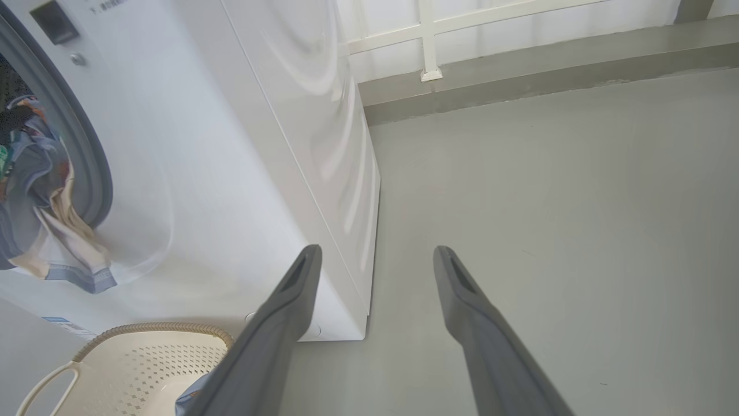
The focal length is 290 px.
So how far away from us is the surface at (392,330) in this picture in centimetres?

46.6

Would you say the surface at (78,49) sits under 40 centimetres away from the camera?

Yep.

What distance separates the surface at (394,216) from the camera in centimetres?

65.1

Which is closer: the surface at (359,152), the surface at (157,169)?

surface at (157,169)

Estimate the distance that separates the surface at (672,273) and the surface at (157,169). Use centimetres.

68.1

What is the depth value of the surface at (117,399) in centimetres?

43.5

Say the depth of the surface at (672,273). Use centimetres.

41.6

